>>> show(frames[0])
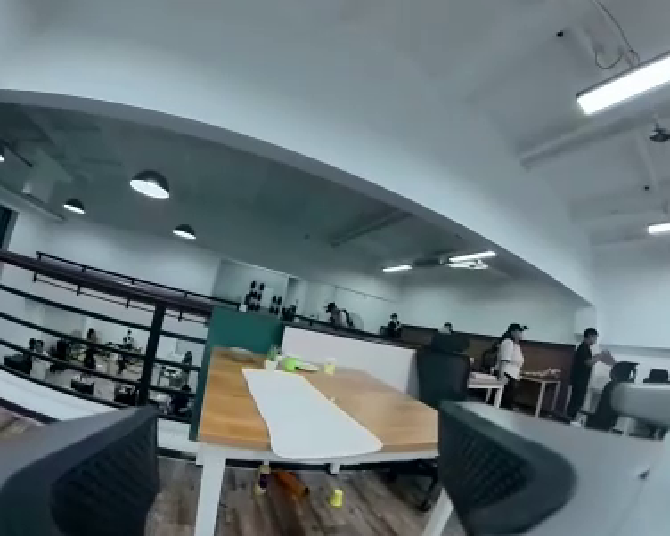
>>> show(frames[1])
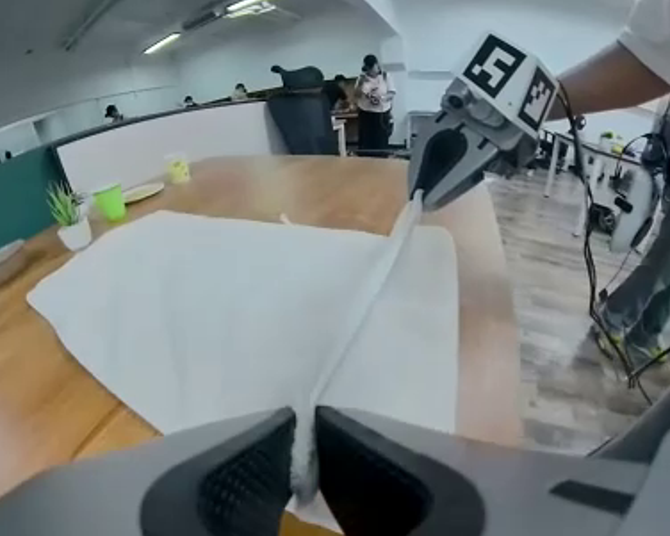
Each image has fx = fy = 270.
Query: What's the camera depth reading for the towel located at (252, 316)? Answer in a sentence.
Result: I'd say 23 centimeters.
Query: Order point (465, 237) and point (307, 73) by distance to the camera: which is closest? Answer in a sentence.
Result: That's point (465, 237).
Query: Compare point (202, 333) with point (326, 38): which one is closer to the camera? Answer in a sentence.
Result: That's point (202, 333).
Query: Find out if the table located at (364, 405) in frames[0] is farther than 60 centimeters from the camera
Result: Yes
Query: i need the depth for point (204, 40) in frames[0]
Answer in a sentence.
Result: It's 156 centimeters away.
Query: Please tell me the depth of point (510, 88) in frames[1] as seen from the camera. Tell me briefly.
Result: 20 centimeters, roughly.
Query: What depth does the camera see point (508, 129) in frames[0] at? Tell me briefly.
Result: Close to 281 centimeters.
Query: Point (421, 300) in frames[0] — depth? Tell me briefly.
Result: Roughly 658 centimeters.
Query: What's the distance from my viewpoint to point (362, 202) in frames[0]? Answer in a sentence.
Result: It's about 480 centimeters away.
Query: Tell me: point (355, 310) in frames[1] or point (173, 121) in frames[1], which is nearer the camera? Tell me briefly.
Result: Point (355, 310) in frames[1], it seems.
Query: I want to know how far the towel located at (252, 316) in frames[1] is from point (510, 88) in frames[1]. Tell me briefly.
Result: Somewhere around 32 centimeters.
